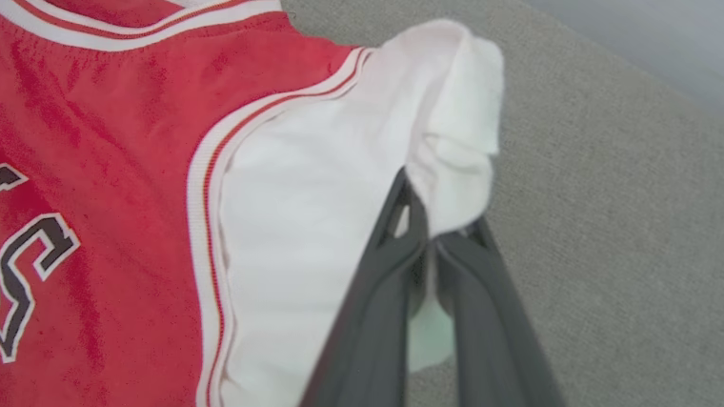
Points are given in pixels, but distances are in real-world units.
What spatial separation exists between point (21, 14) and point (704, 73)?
55.6cm

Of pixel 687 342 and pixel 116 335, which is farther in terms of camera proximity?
pixel 687 342

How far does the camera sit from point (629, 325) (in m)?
0.253

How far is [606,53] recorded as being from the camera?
1.013ft

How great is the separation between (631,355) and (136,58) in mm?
292

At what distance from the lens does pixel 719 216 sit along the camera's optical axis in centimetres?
27.5

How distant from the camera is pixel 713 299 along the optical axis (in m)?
0.260

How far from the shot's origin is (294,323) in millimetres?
140

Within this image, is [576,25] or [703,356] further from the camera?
[576,25]

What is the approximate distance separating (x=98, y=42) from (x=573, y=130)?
0.263 m

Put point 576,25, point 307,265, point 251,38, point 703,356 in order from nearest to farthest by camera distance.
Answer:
point 307,265 → point 251,38 → point 703,356 → point 576,25

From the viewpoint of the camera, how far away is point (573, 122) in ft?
0.932

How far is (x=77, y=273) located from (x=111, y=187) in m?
0.040

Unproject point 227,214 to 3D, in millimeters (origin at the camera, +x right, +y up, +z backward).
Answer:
(-43, -3, -156)

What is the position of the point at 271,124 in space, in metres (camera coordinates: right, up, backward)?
(-0.030, 0.026, -0.156)

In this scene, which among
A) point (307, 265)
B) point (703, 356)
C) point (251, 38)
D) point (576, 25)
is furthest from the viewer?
point (576, 25)

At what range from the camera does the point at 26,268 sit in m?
0.216

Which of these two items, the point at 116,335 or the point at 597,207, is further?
the point at 597,207

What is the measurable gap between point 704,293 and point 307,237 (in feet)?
0.846

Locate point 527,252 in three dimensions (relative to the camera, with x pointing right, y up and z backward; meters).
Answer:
(0.094, -0.028, -0.260)

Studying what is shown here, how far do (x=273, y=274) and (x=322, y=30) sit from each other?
196mm

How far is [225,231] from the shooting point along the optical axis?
0.156 m

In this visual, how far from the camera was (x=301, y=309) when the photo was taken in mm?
138
